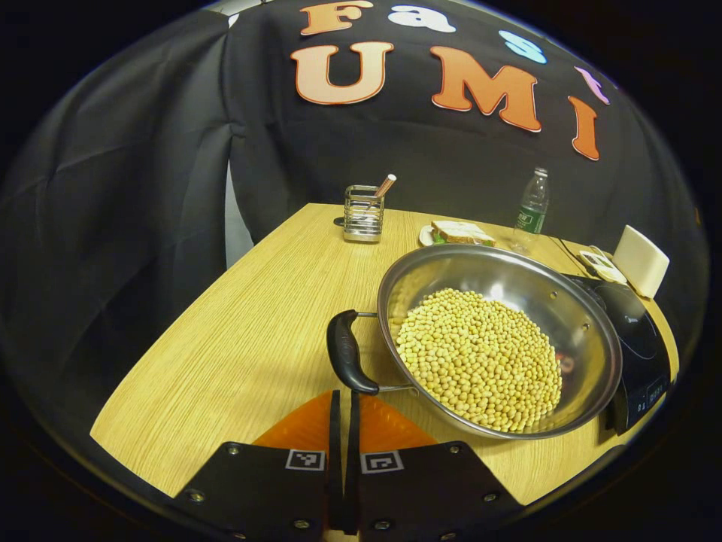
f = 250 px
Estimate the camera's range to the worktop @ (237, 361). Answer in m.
0.199 meters

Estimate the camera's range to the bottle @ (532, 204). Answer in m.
0.403 meters

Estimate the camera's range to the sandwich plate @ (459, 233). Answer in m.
0.420 meters

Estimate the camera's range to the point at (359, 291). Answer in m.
0.317 meters

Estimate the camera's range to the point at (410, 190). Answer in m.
0.710 meters

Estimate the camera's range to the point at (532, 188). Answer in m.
0.391 meters

